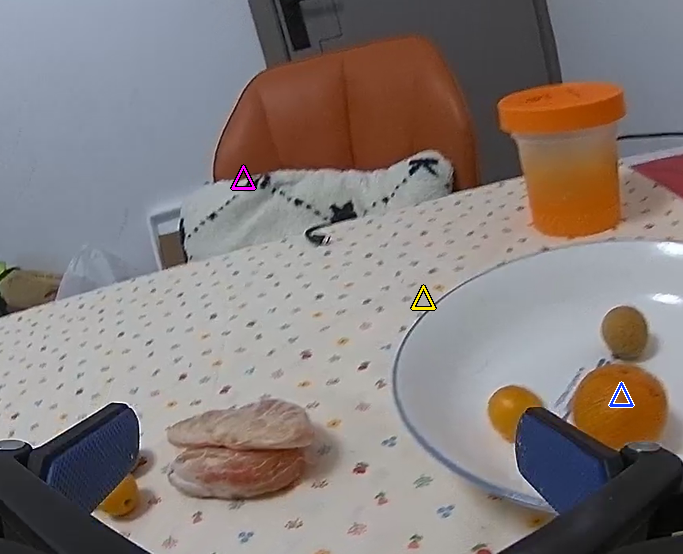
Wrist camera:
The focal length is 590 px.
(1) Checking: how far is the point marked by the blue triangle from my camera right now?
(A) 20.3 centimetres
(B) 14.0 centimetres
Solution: A
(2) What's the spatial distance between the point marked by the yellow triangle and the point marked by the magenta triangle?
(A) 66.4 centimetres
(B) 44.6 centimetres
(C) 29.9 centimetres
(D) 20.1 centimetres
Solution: A
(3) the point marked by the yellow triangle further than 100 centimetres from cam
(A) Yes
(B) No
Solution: B
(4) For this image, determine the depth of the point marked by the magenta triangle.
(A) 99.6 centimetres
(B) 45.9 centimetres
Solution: A
